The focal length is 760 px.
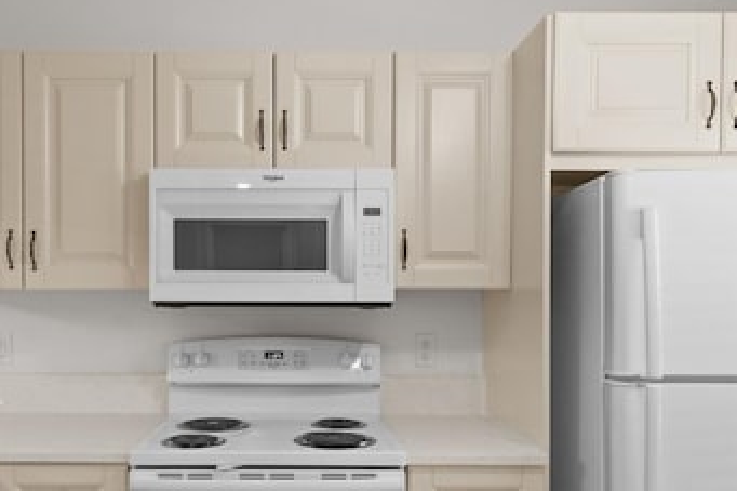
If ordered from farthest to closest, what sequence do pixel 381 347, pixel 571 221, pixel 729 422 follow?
pixel 381 347, pixel 571 221, pixel 729 422

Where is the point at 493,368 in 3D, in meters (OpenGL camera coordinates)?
(0.42, -0.43, -2.64)

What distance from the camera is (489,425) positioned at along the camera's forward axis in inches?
99.4

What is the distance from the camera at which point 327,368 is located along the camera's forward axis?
2613 millimetres

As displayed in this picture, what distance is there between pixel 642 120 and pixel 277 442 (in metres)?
1.38

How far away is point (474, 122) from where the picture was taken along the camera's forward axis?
246 centimetres

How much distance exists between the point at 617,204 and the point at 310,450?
1.02 meters

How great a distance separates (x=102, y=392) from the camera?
8.47 feet

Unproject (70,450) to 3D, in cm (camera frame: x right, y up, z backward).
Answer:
(-83, -57, -200)

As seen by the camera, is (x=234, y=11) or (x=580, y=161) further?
(x=234, y=11)

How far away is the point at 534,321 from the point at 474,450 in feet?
1.36

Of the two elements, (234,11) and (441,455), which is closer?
(441,455)

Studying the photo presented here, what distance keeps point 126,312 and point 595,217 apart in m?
1.60

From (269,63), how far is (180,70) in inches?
11.0

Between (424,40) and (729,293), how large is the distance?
139cm

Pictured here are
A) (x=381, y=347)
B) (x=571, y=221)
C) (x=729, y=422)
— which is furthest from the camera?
(x=381, y=347)

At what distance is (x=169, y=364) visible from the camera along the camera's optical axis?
2548 millimetres

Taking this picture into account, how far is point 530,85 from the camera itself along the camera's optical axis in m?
2.32

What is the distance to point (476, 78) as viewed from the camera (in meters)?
2.46

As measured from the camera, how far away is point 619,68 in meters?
2.25

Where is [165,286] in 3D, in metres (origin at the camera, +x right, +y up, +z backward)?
(-0.62, -0.13, -2.24)

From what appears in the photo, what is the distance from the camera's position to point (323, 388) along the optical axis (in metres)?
2.62

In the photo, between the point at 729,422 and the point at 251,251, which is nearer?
the point at 729,422
